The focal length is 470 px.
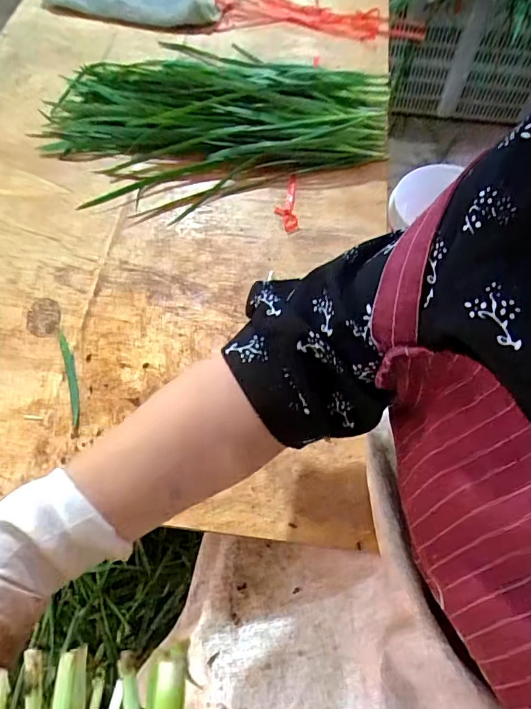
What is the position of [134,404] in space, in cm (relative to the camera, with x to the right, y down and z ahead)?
(-12.4, 4.7, 44.8)

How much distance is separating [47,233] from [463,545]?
531mm

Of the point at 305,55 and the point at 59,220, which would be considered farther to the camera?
the point at 305,55

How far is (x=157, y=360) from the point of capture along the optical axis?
1.536ft

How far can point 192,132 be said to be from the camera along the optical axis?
599 mm

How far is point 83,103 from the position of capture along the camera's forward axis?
0.643 m

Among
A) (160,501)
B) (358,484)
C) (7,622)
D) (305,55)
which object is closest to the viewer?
(7,622)

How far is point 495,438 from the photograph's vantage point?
0.229 metres

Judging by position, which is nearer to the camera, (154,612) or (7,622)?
(7,622)

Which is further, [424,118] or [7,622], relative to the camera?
[424,118]

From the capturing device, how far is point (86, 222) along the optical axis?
55.7 cm

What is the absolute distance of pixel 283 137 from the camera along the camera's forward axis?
0.574m

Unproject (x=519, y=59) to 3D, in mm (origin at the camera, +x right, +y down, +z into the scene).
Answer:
(709, -825, 1323)

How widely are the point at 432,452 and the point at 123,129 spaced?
0.568 m

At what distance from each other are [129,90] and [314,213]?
301mm

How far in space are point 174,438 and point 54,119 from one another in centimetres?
55.0

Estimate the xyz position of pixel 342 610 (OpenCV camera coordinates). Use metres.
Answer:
(0.063, 0.209, 0.387)

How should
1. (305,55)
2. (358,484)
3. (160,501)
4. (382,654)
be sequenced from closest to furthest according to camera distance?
(160,501) → (382,654) → (358,484) → (305,55)

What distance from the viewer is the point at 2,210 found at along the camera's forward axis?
1.868 ft

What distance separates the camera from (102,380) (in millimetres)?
458

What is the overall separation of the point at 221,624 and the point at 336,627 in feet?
0.324

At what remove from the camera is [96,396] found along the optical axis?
1.476ft

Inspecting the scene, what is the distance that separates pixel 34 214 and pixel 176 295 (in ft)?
0.717
